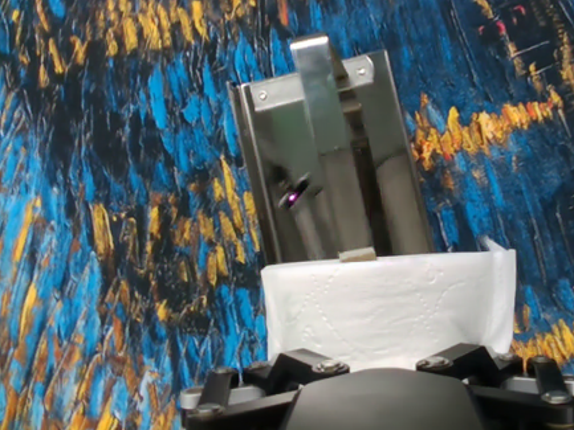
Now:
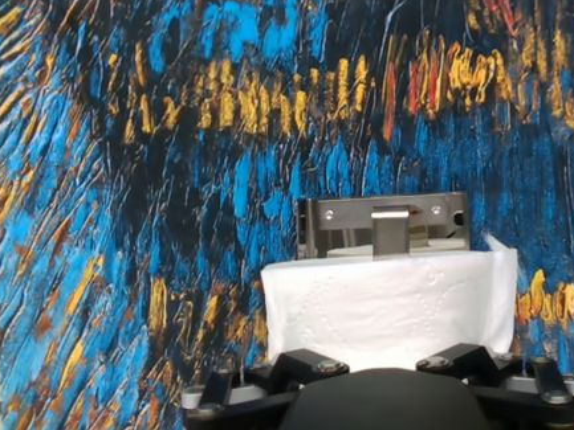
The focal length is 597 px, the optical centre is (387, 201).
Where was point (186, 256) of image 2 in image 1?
[119, 176]
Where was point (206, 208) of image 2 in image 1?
[128, 128]
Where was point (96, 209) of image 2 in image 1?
[24, 155]
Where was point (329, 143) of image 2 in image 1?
[232, 41]
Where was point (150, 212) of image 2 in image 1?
[76, 144]
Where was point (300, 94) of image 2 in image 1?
[195, 4]
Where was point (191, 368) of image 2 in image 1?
[147, 281]
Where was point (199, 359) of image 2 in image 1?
[153, 270]
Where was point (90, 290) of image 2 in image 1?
[33, 232]
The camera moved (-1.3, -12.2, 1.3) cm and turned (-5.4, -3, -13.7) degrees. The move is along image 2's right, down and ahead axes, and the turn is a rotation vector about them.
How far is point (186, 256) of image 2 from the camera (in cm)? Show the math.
Same point in image 1: (119, 176)
Lens distortion: small
Corrected for the turn = (119, 176) rotated by (5.4, 3, 13.7) degrees = (172, 62)
Disparity in y = 62 − 256 = -194 px
Pixels from centre = 62 − 201 = -139 px
Depth = (focal length × move down − pixels from centre × move ahead) ÷ disparity = (597 × (-12.2) − (-139) × 1.3) ÷ (-194) = (-7283.4 − (-180.7)) ÷ (-194) = -7102.7 ÷ (-194) = 36.6 cm
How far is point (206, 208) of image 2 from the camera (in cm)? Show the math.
Same point in image 1: (128, 128)
Lens distortion: small
Corrected for the turn = (128, 128) rotated by (5.4, 3, 13.7) degrees = (190, 17)
Disparity in y = 17 − 208 = -191 px
Pixels from centre = 17 − 201 = -184 px
Depth = (focal length × move down − pixels from centre × move ahead) ÷ disparity = (597 × (-12.2) − (-184) × 1.3) ÷ (-191) = (-7283.4 − (-239.2)) ÷ (-191) = -7044.2 ÷ (-191) = 36.9 cm
